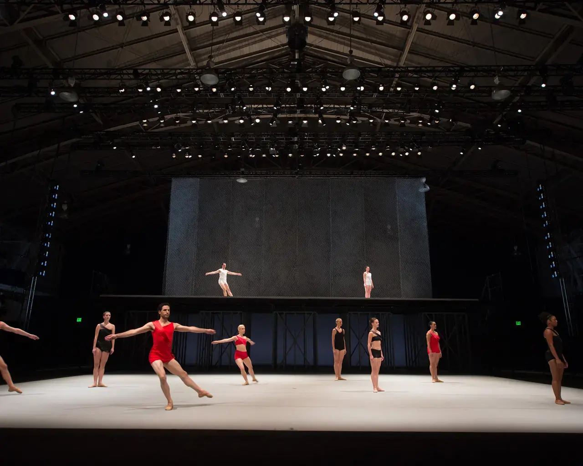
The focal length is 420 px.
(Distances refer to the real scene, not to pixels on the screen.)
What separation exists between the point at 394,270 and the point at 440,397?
12.6 metres

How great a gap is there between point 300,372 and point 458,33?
13.1m

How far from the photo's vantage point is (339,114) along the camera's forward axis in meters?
16.2

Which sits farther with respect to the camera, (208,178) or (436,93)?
(208,178)

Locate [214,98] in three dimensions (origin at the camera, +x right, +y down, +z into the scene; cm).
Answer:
(-307, -539, 1700)

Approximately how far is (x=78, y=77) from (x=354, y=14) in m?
9.16

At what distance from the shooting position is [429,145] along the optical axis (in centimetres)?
1708

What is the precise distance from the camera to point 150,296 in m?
16.0

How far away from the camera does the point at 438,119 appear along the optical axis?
1566 centimetres

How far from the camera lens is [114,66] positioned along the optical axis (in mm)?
14352

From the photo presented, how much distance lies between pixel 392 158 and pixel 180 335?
13.6 meters

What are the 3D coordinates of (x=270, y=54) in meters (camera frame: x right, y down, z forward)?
(-0.82, -7.05, 16.75)

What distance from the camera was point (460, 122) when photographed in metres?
16.4

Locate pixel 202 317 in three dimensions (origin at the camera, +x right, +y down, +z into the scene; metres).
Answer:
(-3.80, 3.59, 18.03)

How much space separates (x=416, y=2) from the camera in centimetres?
1086

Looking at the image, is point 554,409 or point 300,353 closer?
point 554,409

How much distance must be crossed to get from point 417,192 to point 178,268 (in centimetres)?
1234

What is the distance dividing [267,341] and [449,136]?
12.8 meters

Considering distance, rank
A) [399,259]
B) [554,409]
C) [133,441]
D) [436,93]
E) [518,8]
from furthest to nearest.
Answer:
[399,259]
[436,93]
[518,8]
[554,409]
[133,441]

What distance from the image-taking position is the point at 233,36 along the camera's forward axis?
15.0 metres

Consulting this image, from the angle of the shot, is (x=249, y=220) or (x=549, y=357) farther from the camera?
(x=249, y=220)

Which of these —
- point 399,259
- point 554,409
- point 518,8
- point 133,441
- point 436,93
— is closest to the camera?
point 133,441

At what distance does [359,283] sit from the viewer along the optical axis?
19953mm
